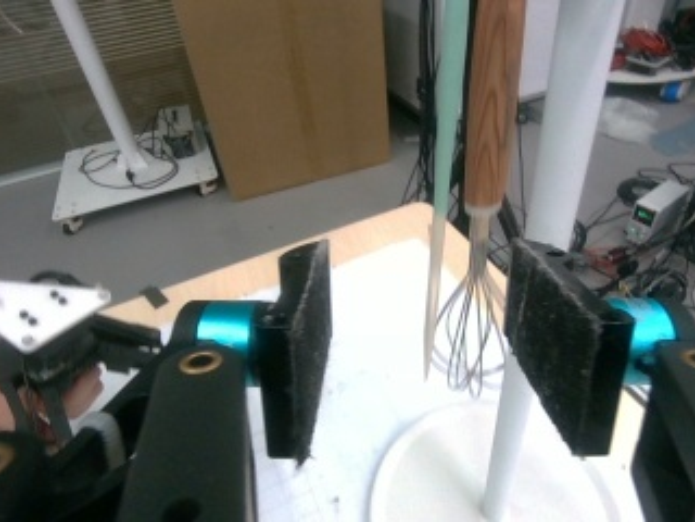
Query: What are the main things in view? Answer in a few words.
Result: Gripper jaws, whisk, green utensil, white pole, table, brown panel, cables
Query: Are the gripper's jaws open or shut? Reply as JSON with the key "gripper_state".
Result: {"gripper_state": "open"}
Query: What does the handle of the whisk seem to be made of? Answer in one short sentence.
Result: It seems to be made of wood, or something with a wood-grain look.
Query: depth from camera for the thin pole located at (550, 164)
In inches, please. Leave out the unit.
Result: 6.9
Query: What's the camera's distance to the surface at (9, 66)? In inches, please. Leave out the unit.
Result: 82.9
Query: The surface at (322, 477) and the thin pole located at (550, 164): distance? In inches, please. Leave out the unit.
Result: 14.7
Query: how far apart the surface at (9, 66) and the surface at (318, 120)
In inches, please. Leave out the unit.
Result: 54.5
